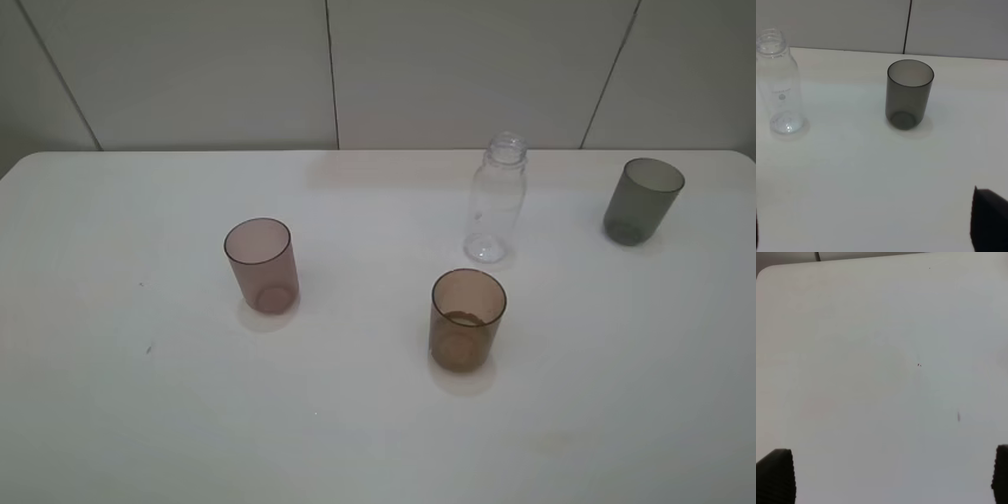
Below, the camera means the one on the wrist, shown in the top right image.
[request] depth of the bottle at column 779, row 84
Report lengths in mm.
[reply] 445 mm
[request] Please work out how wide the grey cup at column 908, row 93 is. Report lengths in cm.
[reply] 6.5 cm
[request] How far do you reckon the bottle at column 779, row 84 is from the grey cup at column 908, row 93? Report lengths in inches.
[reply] 7.4 in
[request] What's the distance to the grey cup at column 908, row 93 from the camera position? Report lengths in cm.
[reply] 47.9 cm
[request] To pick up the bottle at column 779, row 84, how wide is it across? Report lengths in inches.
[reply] 2.3 in
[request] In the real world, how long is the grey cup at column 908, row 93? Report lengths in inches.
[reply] 4.6 in
